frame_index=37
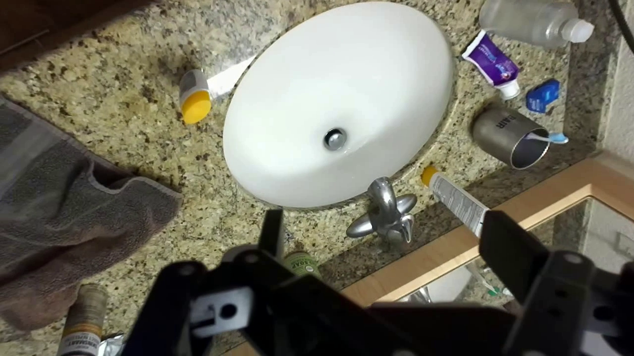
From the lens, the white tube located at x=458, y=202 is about 24.9 inches away.
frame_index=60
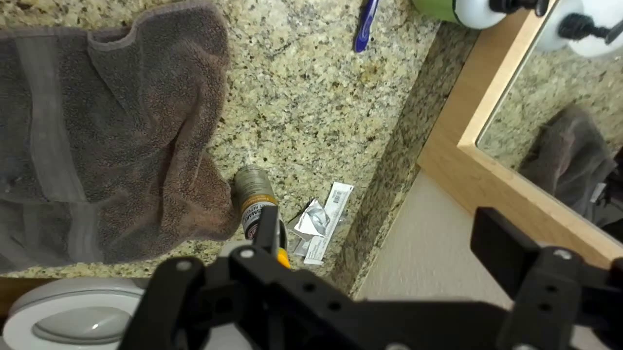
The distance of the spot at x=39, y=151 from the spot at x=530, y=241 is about 18.3 inches.
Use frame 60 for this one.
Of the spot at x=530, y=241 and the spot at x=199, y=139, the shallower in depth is the spot at x=530, y=241.
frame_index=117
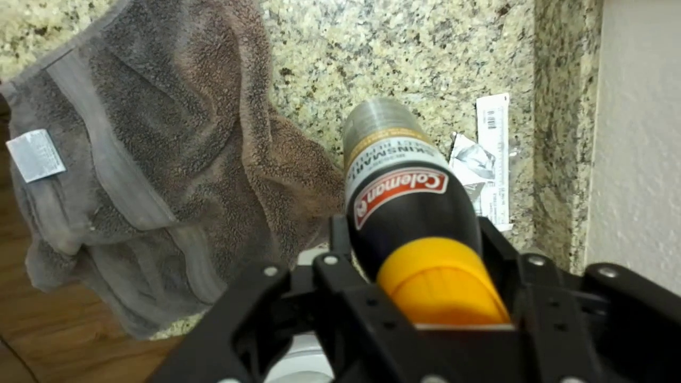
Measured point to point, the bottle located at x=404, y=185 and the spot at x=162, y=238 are 15.0 inches apart.
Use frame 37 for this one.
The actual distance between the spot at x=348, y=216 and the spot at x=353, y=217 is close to 0.4 inches.
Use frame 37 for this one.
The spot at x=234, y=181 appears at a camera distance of 23.2 inches.
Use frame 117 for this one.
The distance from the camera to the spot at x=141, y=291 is 18.8 inches.
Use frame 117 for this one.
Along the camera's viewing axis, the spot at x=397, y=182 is 5.8 inches out.
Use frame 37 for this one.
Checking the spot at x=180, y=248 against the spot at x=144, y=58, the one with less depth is the spot at x=144, y=58.
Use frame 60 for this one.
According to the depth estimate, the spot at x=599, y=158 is 23.8 inches from the camera.
